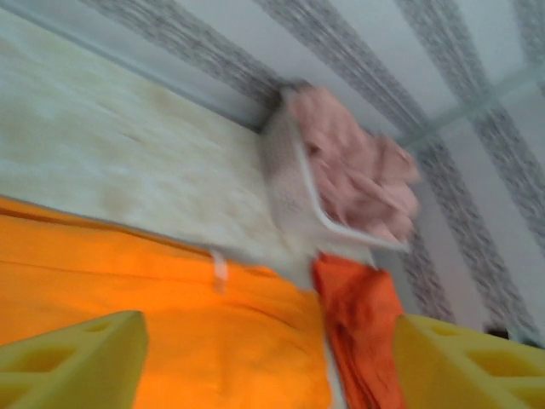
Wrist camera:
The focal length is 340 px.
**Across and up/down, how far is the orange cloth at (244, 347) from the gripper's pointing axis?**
Left by 2.6cm, then down by 22.1cm

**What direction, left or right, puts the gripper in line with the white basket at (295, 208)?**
Right

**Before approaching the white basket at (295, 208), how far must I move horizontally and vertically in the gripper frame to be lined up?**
Right by 4.1cm, then down by 15.7cm

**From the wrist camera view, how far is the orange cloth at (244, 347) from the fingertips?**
29.1cm

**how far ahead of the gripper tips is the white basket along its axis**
39.6cm

